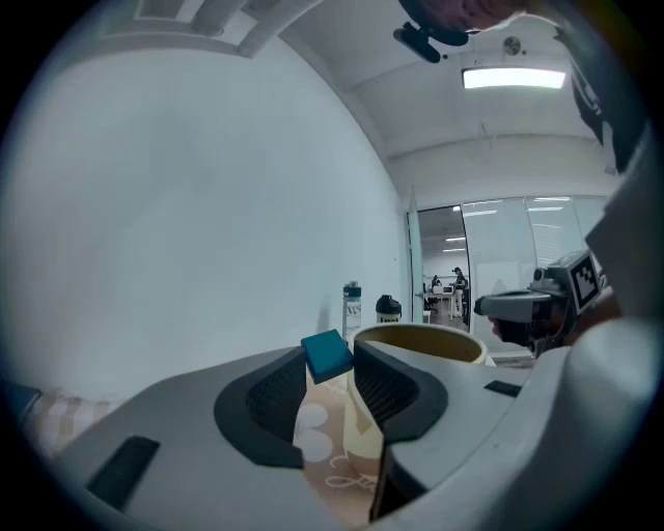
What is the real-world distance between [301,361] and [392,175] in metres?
3.358

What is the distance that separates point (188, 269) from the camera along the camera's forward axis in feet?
0.859

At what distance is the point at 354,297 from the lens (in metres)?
0.566

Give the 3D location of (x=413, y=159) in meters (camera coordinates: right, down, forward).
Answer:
(1.537, -2.001, 2.433)

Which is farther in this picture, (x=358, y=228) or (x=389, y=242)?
(x=389, y=242)

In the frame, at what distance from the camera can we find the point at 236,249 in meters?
0.354

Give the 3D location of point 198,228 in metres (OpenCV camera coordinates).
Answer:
(-0.297, -0.080, 0.281)

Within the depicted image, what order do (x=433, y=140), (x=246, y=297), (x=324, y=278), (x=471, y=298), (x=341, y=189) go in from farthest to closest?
(x=433, y=140) → (x=471, y=298) → (x=341, y=189) → (x=324, y=278) → (x=246, y=297)

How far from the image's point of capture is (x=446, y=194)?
2.120 meters

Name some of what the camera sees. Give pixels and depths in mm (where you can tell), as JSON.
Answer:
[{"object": "teal block", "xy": [328, 353], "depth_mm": 106}, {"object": "container", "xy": [435, 344]}]

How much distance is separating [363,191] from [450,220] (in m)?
2.307

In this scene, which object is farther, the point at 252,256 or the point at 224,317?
the point at 252,256

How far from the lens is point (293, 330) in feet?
1.578

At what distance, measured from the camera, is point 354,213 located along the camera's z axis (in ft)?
2.968

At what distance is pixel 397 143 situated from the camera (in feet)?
7.635

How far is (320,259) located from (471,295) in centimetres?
246.8

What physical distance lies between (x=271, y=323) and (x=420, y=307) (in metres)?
1.891

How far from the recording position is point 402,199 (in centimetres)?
258.4
